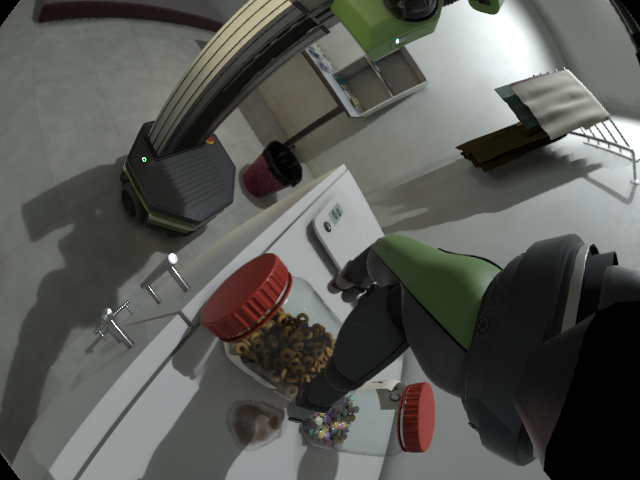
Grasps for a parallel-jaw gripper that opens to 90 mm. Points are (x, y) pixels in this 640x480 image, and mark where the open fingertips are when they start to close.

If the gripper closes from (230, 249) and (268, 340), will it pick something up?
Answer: Yes

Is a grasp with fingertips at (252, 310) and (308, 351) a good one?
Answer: No

